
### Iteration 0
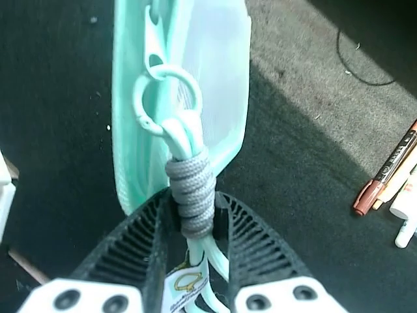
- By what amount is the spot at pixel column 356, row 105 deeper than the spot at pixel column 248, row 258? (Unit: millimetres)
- Estimated 247 mm.

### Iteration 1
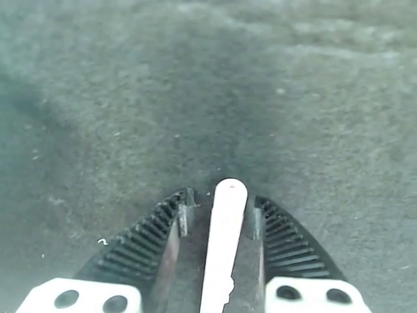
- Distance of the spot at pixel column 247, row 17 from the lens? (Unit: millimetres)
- 99 mm.

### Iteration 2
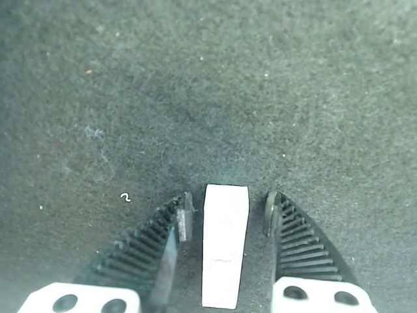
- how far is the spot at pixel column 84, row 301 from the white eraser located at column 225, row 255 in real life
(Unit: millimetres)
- Straight line: 65 mm.
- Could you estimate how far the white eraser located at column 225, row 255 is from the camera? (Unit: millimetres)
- The camera is 126 mm from the white eraser located at column 225, row 255.
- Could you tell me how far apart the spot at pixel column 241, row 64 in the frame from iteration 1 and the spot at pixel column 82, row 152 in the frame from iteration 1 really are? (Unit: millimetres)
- I get 79 mm.
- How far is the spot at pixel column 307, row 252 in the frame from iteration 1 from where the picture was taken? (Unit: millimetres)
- It's roughly 93 mm from the lens.
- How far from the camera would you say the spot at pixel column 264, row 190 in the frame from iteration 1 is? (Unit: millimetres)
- Approximately 136 mm.
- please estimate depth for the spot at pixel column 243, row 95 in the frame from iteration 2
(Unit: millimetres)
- Estimated at 111 mm.
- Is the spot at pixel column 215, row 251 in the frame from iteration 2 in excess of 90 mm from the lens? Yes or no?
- Yes
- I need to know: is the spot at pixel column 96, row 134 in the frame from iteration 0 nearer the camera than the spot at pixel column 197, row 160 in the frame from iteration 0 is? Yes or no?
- No
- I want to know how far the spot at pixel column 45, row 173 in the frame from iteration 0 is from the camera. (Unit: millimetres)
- Close to 286 mm.
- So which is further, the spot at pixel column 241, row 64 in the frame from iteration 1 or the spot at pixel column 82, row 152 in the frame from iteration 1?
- The spot at pixel column 82, row 152 in the frame from iteration 1 is farther.
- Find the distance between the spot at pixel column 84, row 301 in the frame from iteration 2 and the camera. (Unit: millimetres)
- Roughly 72 mm from the viewpoint.
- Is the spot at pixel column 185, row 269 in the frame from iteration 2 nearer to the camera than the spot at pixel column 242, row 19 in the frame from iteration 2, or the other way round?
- The spot at pixel column 242, row 19 in the frame from iteration 2 is closer.
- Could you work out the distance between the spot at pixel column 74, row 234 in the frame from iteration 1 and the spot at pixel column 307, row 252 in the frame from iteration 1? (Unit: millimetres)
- Roughly 122 mm in a straight line.
